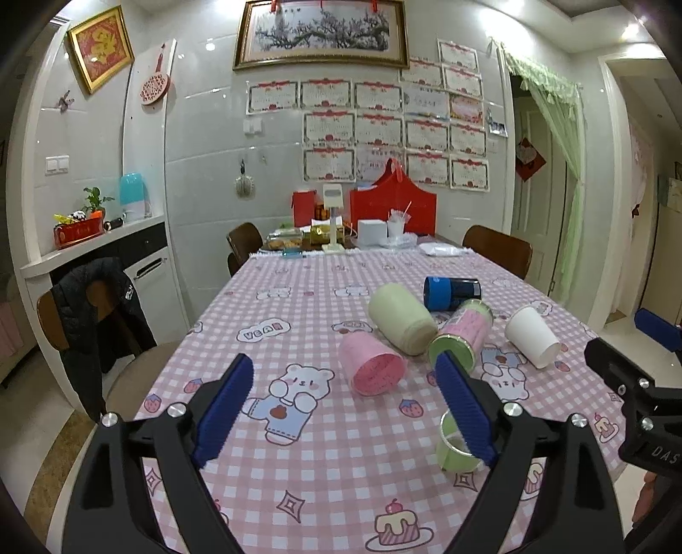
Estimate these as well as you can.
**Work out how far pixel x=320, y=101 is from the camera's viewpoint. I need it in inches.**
44.4 inches

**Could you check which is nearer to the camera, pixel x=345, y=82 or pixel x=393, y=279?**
pixel x=393, y=279

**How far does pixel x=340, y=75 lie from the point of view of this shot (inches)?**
42.3 inches

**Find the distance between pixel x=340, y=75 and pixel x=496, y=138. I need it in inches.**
39.6 inches

